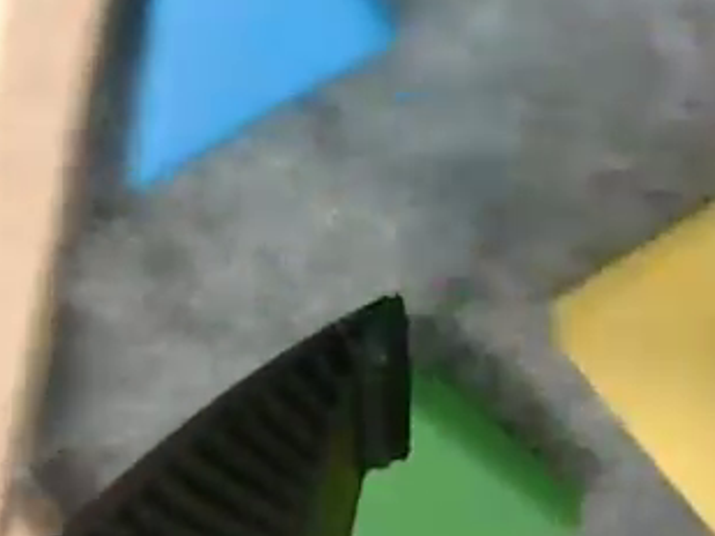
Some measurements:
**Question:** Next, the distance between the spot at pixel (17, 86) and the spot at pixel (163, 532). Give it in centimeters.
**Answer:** Roughly 4.9 cm in a straight line.

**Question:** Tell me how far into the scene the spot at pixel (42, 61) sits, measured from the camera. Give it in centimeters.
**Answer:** Around 11.0 cm.

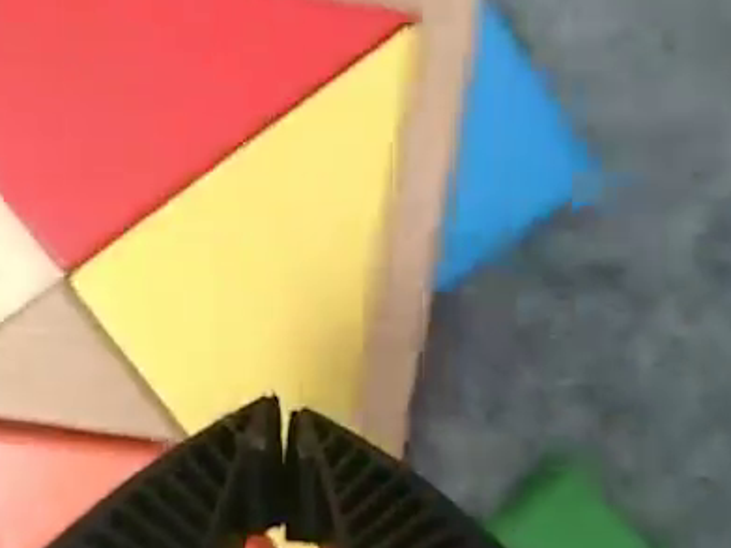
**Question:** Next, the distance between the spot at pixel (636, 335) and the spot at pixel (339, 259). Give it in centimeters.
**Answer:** Roughly 5.6 cm in a straight line.

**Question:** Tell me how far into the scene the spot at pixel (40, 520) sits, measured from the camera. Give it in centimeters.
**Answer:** Around 14.0 cm.

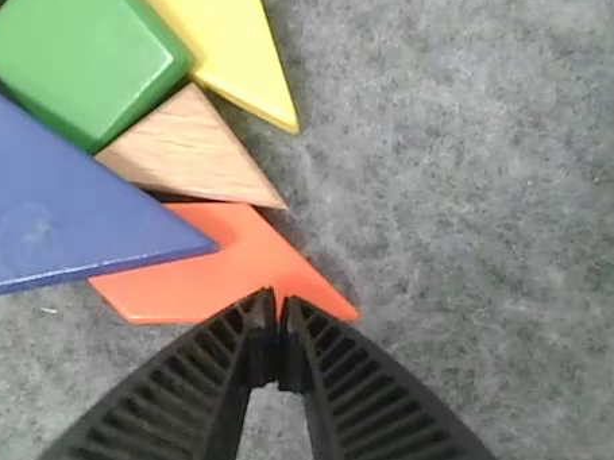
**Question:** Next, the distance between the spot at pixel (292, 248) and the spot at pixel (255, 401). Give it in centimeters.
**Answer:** Roughly 3.4 cm in a straight line.

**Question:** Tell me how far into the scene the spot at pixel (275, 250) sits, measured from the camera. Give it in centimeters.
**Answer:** Around 13.1 cm.

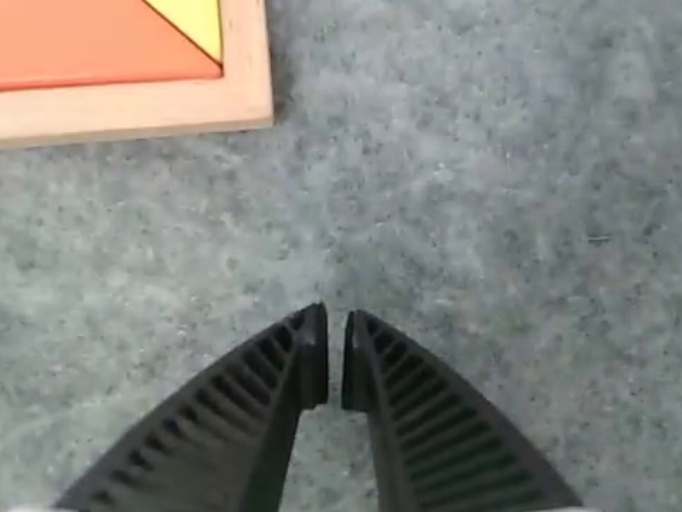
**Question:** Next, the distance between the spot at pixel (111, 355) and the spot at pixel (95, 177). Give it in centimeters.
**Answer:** Roughly 3.7 cm in a straight line.

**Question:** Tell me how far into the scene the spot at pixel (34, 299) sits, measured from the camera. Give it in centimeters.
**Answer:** Around 13.6 cm.

